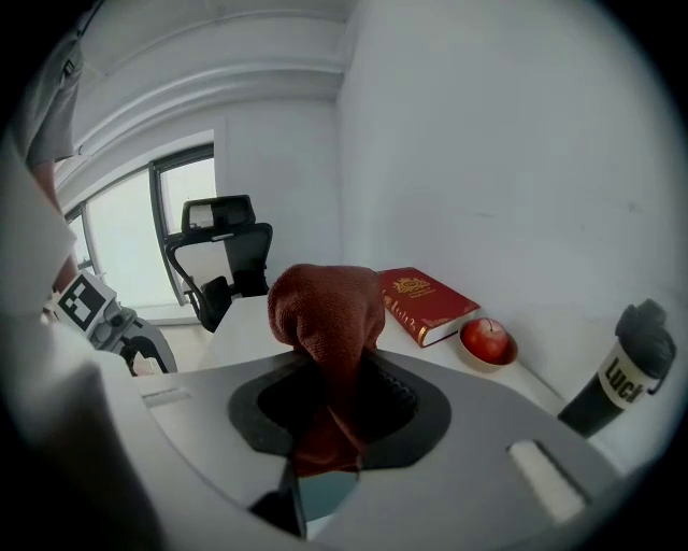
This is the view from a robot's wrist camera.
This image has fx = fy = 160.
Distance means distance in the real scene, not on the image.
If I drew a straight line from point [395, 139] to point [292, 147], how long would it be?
Approximately 103.0cm.

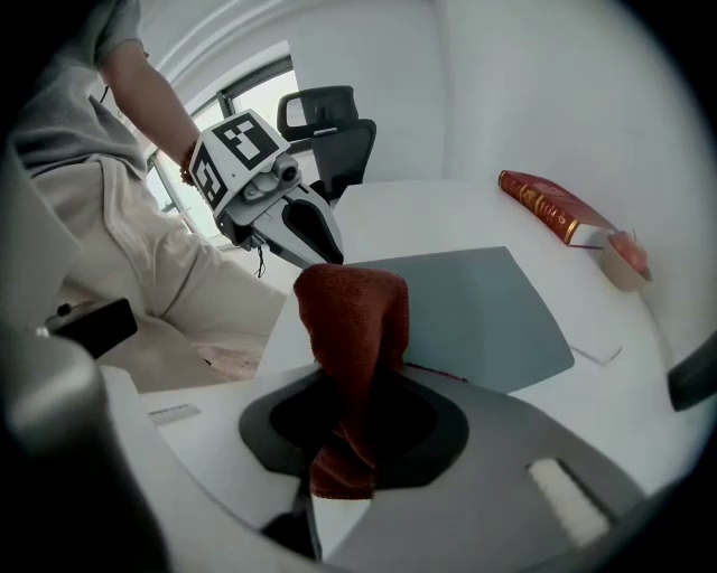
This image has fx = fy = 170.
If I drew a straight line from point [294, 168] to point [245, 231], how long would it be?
Approximately 8.1cm.

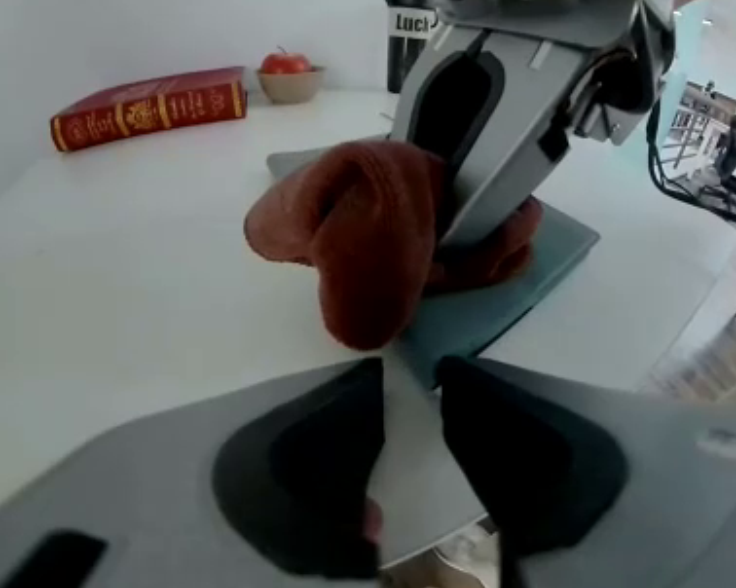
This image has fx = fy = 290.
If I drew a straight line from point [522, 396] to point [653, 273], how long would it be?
Approximately 18.7cm.

